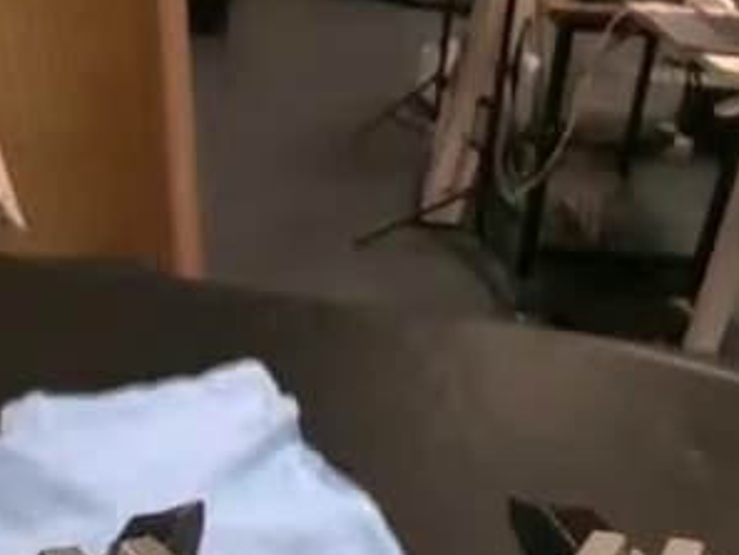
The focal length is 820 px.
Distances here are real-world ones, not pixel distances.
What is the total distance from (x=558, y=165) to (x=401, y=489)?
2.919 meters

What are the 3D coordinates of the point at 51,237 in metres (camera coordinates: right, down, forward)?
(-0.821, -0.102, 2.064)

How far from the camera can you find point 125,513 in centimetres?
40.3

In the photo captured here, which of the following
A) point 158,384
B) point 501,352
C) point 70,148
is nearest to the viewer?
point 158,384

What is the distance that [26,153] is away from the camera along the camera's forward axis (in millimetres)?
1943

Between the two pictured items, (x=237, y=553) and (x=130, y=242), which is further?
(x=130, y=242)

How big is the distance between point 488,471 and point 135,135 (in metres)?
1.768

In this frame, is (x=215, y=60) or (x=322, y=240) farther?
(x=215, y=60)

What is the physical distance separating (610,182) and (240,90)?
5.915 ft

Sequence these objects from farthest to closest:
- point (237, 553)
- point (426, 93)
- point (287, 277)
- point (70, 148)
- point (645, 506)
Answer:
point (426, 93) → point (287, 277) → point (70, 148) → point (645, 506) → point (237, 553)

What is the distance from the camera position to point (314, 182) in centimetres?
303.6

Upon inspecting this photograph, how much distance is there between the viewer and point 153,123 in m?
2.039

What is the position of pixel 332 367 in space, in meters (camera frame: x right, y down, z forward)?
(-0.026, 0.059, 0.537)

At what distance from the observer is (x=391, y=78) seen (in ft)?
14.086

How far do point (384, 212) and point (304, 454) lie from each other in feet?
7.921

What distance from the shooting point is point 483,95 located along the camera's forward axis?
224.7cm

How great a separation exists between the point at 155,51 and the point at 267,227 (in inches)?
32.24

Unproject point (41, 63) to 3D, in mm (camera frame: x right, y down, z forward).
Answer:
(-759, -491, 1868)

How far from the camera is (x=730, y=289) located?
1.707 metres

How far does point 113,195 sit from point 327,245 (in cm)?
73.1

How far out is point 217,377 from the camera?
0.502 metres

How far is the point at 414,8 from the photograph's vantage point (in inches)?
232.00

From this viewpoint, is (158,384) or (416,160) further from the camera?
(416,160)
